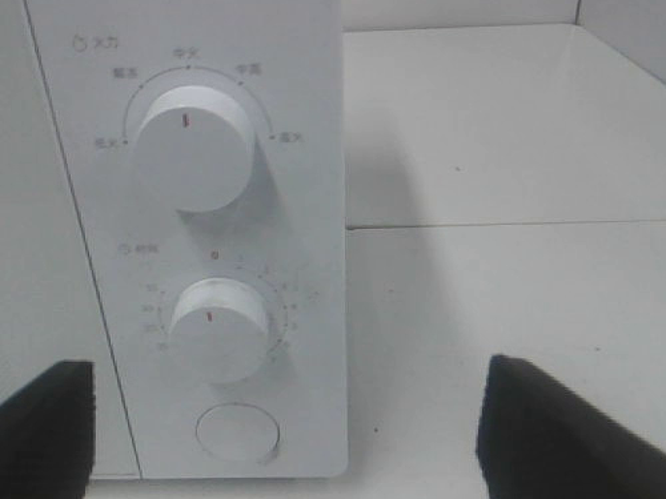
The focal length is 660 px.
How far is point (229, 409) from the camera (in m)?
0.28
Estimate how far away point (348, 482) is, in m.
0.32
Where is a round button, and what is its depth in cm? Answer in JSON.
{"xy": [236, 431], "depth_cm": 28.3}
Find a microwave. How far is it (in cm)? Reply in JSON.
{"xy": [103, 159], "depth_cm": 22.2}
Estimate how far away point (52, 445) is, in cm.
9.9
